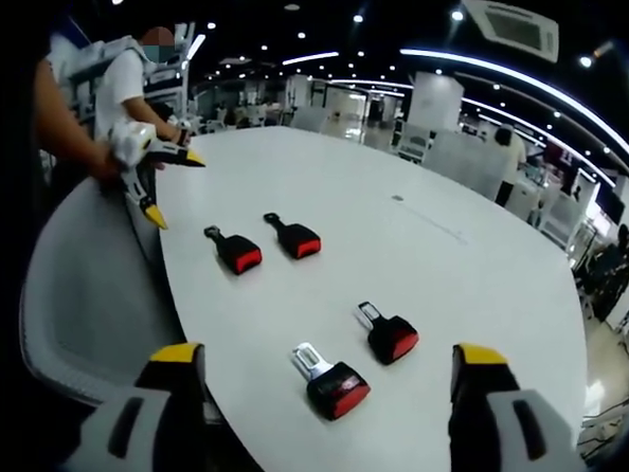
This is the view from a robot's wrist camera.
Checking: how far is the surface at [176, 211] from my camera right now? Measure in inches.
around 18.3 in
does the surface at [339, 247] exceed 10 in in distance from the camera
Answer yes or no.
yes
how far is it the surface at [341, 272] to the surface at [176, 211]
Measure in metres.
around 0.412 m
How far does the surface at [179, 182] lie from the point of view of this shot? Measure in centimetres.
around 62.0 cm
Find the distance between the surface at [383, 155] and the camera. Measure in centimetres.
around 117.5 cm
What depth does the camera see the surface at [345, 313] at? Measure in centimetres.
around 27.9 cm
